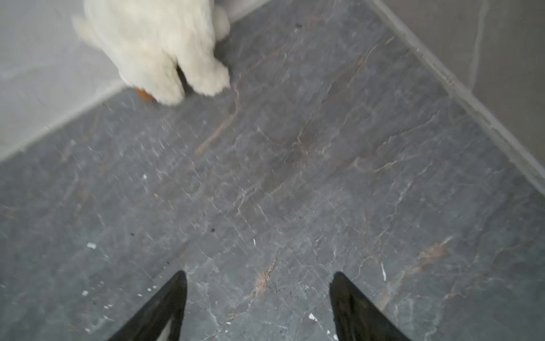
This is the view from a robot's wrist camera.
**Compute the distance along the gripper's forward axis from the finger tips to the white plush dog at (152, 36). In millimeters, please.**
169 mm

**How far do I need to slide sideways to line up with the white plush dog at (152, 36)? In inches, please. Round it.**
5 in to the left

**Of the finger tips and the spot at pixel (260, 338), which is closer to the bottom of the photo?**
the spot at pixel (260, 338)

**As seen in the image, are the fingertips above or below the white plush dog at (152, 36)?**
below

